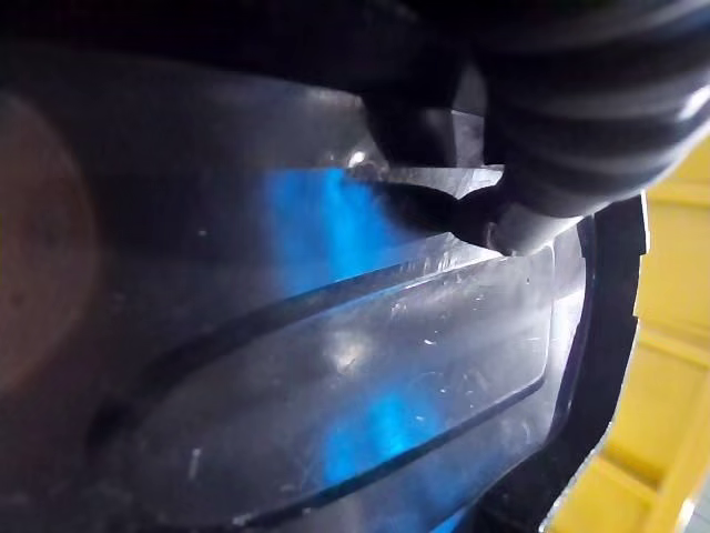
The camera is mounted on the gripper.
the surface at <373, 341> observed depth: 3.6 in
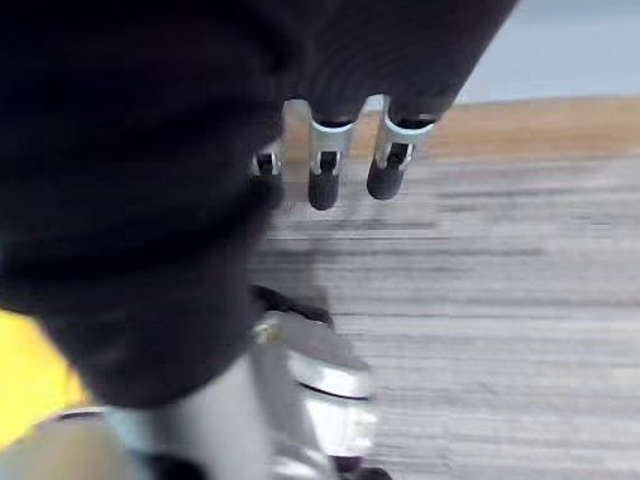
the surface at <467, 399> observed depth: 23.7 in
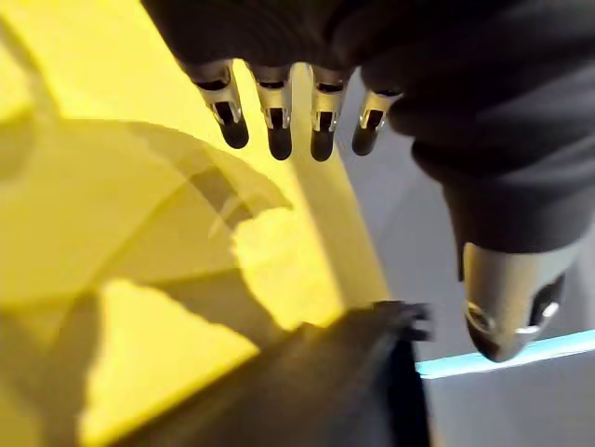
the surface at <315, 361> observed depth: 4.3 in
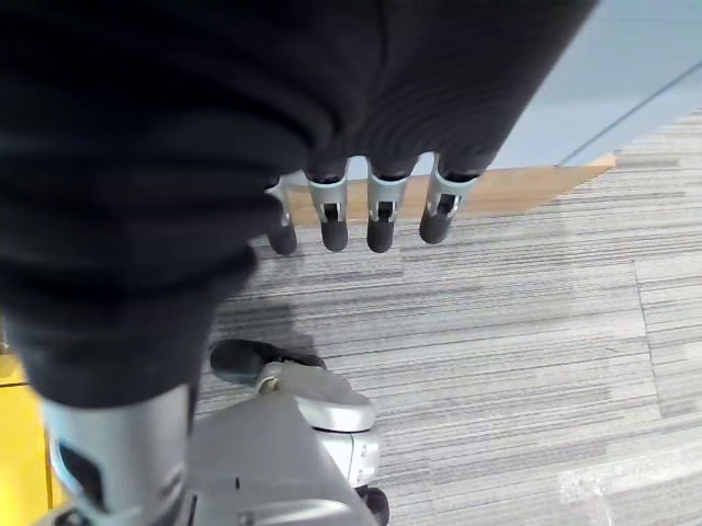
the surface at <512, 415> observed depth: 24.2 in
